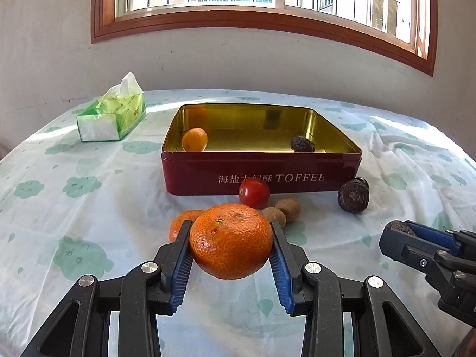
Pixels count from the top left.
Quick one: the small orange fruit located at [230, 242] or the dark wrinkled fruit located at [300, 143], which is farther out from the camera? dark wrinkled fruit
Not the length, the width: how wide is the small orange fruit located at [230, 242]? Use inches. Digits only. 1.5
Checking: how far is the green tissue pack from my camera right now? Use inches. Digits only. 12.6
